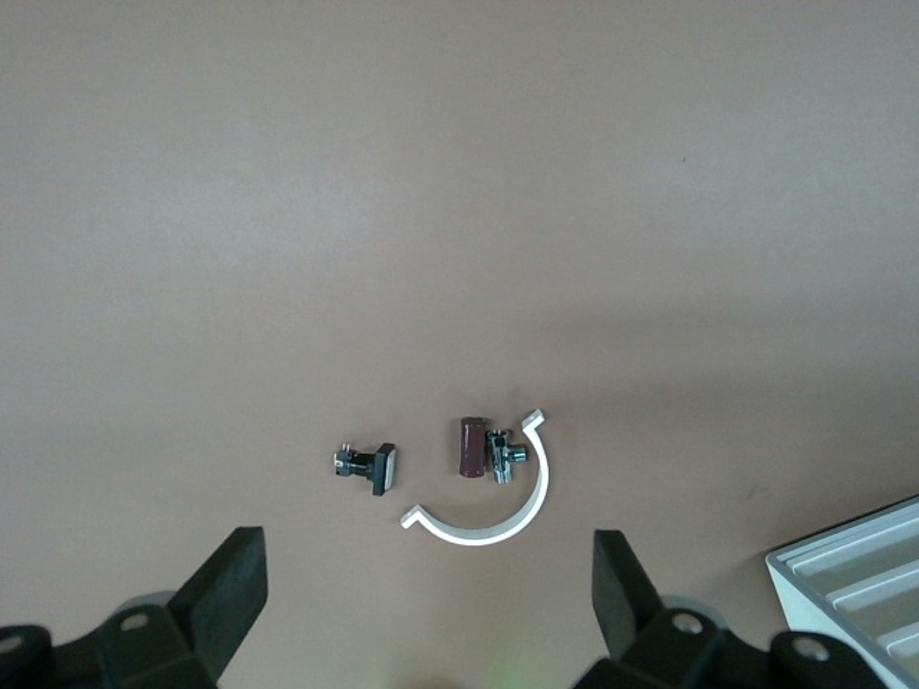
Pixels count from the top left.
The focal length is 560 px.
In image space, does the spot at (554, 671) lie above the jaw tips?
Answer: No
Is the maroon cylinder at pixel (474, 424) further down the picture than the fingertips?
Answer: No
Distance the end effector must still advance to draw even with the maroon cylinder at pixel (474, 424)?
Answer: ~43 cm
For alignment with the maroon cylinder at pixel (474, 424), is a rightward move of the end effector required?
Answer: Yes
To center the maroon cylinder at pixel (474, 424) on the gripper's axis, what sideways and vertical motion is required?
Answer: Right by 2 cm, then down by 5 cm
